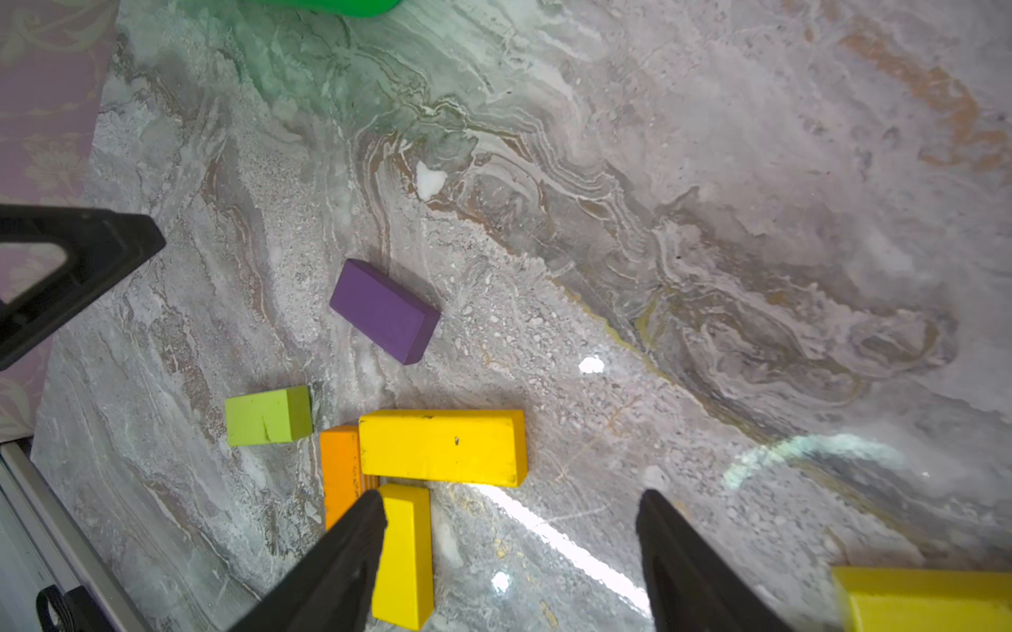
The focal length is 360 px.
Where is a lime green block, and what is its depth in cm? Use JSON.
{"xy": [267, 417], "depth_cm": 22.1}
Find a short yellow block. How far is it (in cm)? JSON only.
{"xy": [404, 551], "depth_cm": 18.3}
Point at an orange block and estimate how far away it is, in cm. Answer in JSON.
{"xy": [341, 470], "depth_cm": 20.0}
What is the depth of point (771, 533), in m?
0.137
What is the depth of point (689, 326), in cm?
14.8
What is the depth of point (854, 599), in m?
0.118
